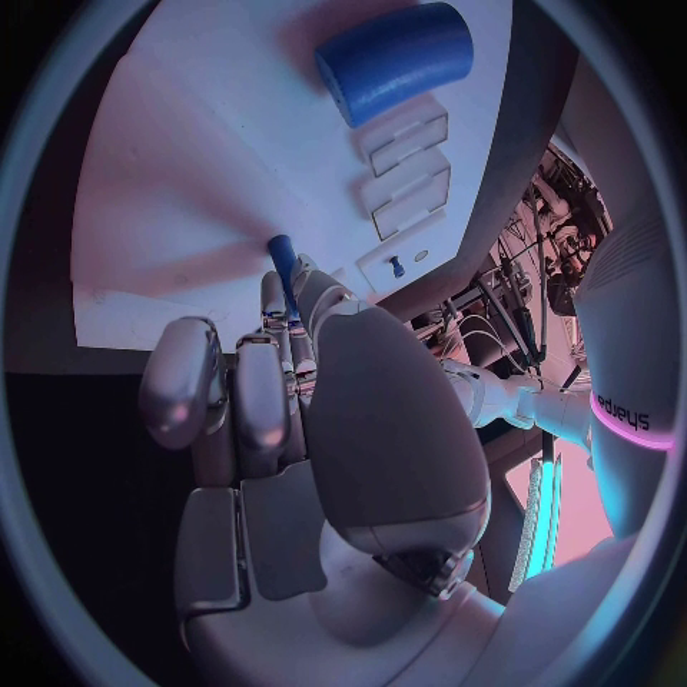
Figure out the depth difference between pixel (239,325) and the closer pixel (318,172)
=> Estimated 0.119 m.
Find the distance between pixel (392,278) and the camera.
=> Roughly 0.278 m from the viewpoint.
Tell me which of pixel (498,412) and pixel (427,192) is more distant from the lens.
=> Pixel (498,412) is the more distant one.
Pixel (392,278) and pixel (201,308): distance?
=> Best guess: 0.252 m.
I'm trying to figure out if pixel (484,355) or pixel (201,308) is closer to the camera. Which?
=> It's pixel (201,308).
Measure how far pixel (239,325) and pixel (427,192) are from each other.
=> Roughly 0.229 m in a straight line.
